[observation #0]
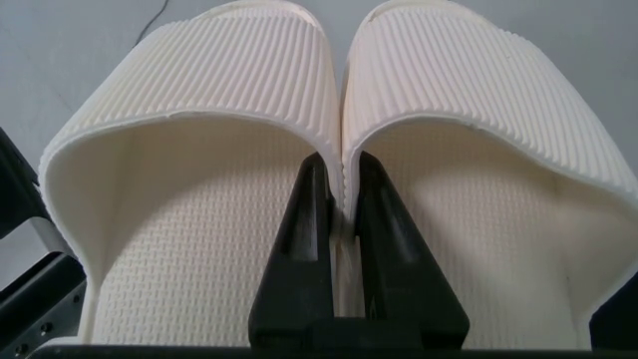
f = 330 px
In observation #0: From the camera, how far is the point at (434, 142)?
about 12.6 centimeters
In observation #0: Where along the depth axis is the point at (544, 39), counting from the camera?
about 35.6 centimeters
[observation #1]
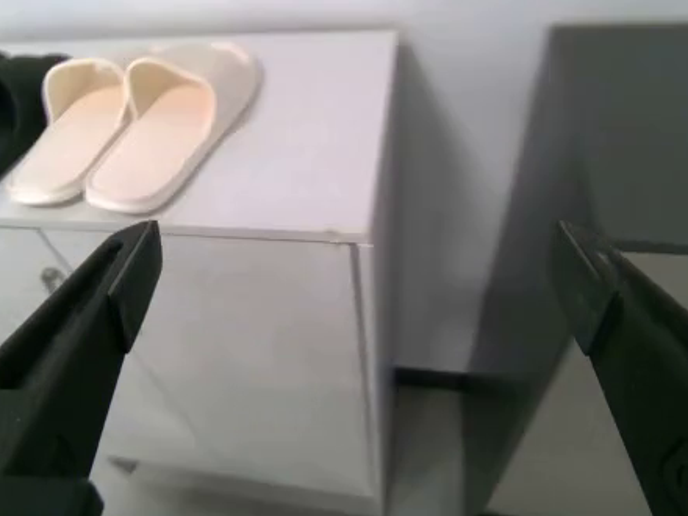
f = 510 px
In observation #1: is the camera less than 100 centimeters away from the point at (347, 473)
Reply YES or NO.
YES
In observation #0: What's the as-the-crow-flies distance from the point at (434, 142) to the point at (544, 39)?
about 33.9 centimeters
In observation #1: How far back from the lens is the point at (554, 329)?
about 39.5 centimeters
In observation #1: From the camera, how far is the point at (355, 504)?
about 79.0 centimeters
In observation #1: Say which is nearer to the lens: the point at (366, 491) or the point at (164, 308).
the point at (164, 308)
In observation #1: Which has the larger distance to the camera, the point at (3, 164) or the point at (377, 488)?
the point at (377, 488)
